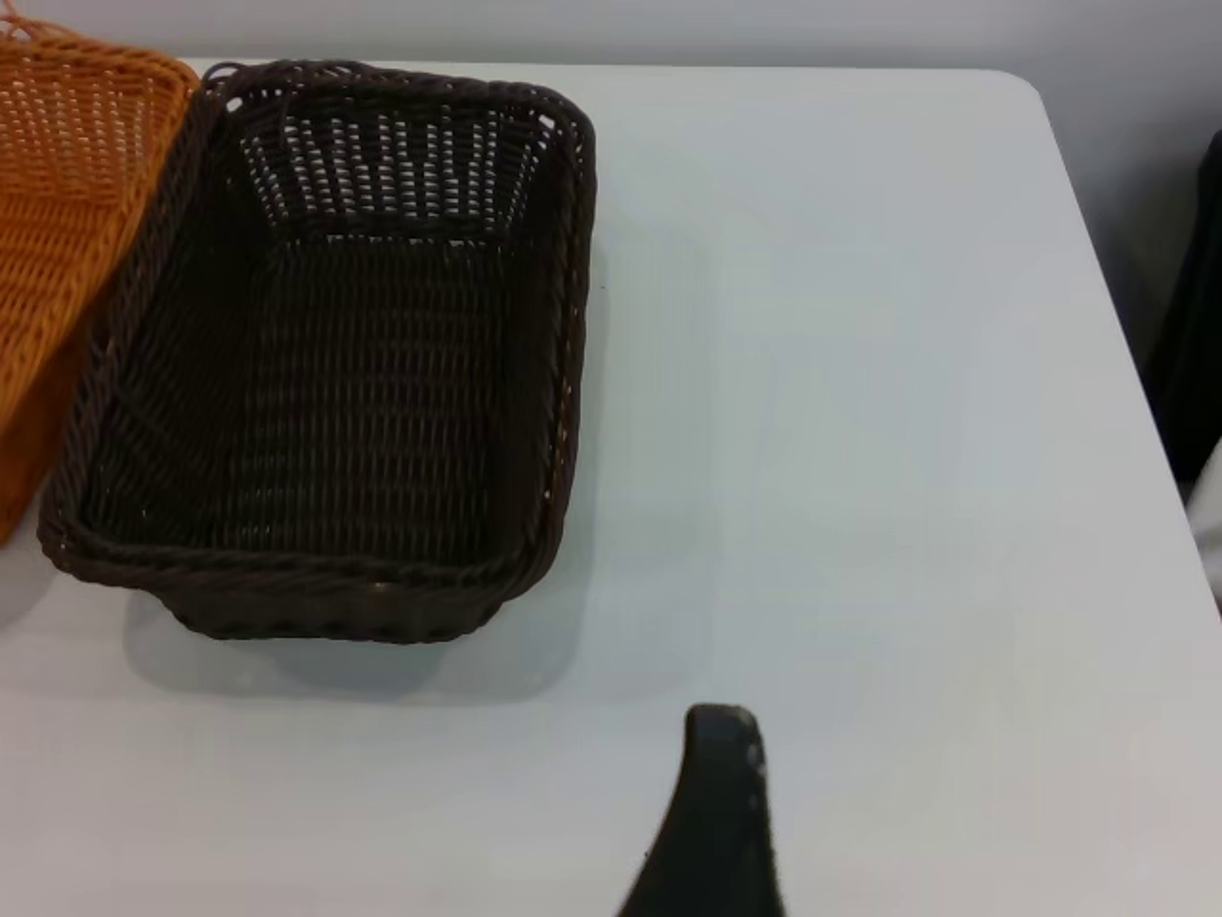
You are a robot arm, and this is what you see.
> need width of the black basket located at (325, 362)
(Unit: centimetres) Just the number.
21.2
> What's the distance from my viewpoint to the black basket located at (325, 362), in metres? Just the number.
0.612
